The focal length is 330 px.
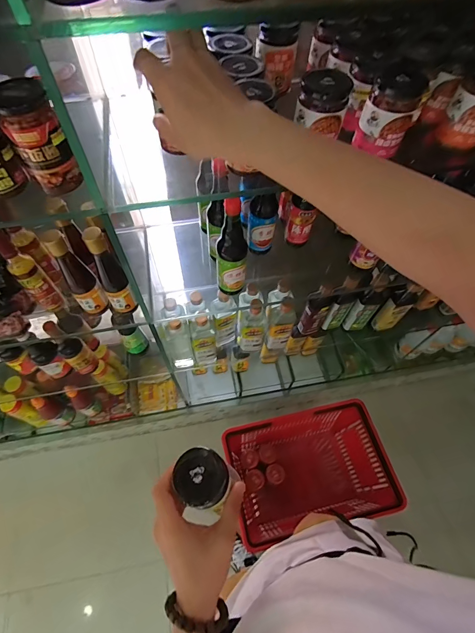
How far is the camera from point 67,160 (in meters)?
0.411

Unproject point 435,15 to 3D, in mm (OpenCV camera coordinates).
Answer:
(291, -445, 490)

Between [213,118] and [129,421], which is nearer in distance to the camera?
[213,118]

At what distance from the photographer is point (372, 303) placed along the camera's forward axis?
3.065ft

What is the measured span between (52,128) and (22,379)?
993 mm

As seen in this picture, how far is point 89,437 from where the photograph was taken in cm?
160.1

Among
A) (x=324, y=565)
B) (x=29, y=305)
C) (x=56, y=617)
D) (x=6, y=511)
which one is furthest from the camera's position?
(x=6, y=511)

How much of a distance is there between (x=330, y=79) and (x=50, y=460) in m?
1.792

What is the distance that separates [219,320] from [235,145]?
63.0cm

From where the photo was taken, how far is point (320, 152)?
287 mm

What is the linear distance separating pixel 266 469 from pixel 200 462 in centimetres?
85.8

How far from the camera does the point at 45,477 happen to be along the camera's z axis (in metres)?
1.491

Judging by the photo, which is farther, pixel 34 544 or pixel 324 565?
pixel 34 544

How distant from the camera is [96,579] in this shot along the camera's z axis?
4.493ft

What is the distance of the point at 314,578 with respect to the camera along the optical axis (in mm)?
396

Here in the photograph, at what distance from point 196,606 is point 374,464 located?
2.920 feet

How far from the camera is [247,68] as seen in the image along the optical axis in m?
0.427

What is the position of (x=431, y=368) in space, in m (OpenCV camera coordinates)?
(0.936, 0.251, 1.619)

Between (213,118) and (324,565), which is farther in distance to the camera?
(324,565)

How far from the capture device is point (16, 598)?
130.1 centimetres

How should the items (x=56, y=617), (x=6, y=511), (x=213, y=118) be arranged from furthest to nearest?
(x=6, y=511) > (x=56, y=617) > (x=213, y=118)

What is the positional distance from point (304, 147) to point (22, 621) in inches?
74.44

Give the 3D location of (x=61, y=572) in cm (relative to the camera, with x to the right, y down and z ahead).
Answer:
(-74.1, 107.8, 135.6)
